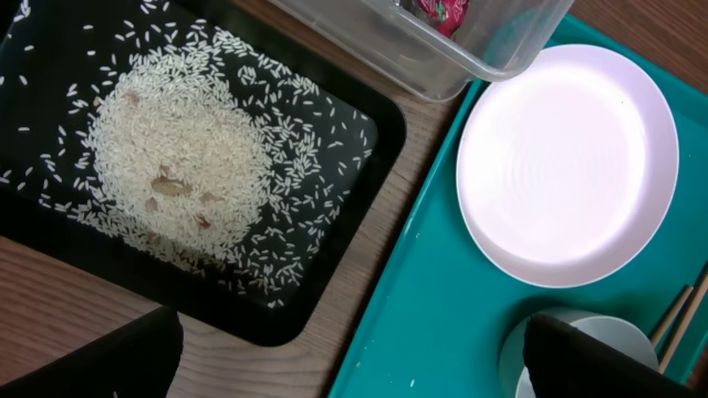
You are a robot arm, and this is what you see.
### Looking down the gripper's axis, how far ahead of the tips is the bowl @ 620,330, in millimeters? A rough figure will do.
About 131 mm

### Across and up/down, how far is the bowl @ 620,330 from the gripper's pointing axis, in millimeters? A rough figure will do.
204 mm right; 138 mm down

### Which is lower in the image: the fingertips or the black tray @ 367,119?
The fingertips

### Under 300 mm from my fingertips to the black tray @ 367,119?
Yep

